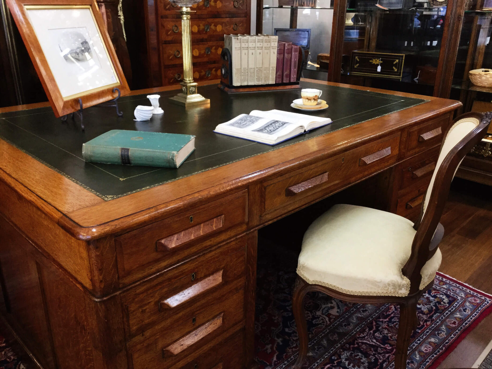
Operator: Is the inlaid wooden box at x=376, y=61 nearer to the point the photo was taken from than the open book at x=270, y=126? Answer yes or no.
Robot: no
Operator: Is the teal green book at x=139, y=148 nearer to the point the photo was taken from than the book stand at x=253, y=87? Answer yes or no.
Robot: yes
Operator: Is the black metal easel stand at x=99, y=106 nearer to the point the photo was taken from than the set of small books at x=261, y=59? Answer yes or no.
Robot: yes
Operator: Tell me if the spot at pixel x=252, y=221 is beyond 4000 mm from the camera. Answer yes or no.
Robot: no
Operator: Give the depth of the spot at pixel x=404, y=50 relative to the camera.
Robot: 349.5 cm
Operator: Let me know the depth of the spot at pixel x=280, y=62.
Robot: 266.0 cm
